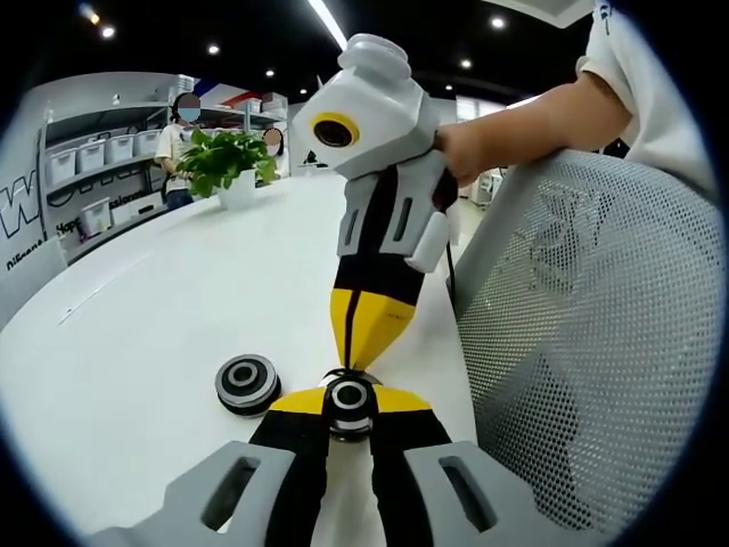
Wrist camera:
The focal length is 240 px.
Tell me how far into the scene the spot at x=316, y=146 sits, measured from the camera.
About 5.2 inches

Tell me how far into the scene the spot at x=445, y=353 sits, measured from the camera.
About 6.8 inches

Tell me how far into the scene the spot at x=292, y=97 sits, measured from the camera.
About 166.1 inches

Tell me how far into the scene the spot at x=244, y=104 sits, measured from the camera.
About 98.9 inches

